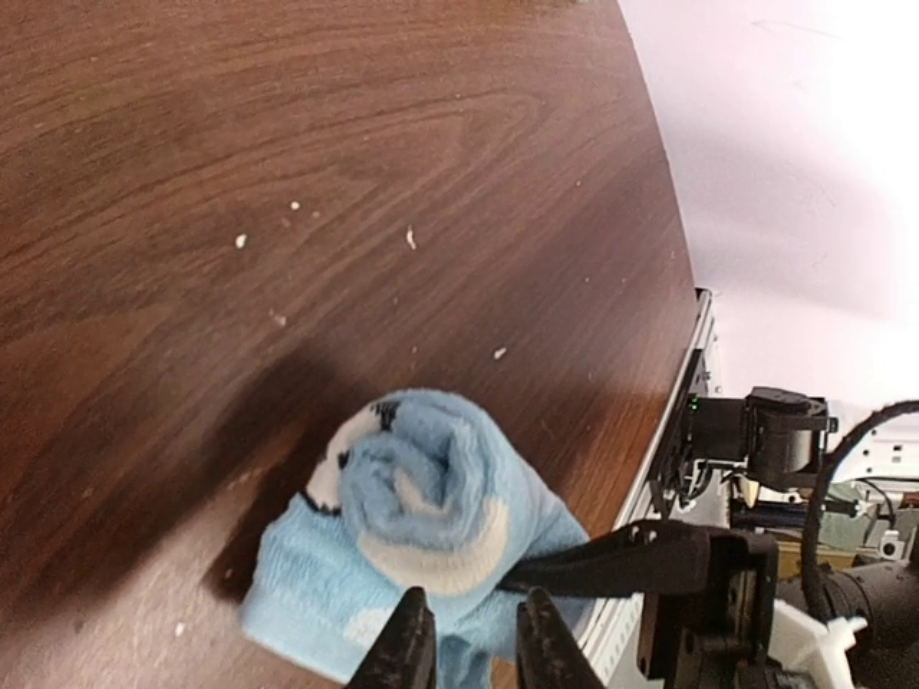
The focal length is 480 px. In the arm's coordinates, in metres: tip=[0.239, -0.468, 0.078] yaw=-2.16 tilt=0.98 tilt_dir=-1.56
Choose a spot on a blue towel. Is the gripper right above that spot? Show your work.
Blue towel: pixel (420, 495)
Spot straight below the gripper: (367, 567)
Gap right in the image ≈ 0.012 m
Gap up in the image ≈ 0.019 m
Image right, in the arm's axes = (cos(yaw), sin(yaw)) = (cos(-2.16), sin(-2.16)) = (-0.556, -0.831)
Image up, in the arm's axes = (-sin(yaw), cos(yaw)) = (0.831, -0.556)
Move = gap right * image right + gap up * image up = 0.012 * (-0.556, -0.831) + 0.019 * (0.831, -0.556) = (0.009, -0.021) m
Goal = tip + move = (0.239, -0.468) + (0.009, -0.021) = (0.248, -0.489) m
Distance to move = sqrt(0.009^2 + (-0.021)^2) = 0.023 m
Lined up (within 0.02 m)? 0.023 >= 0.02, so no
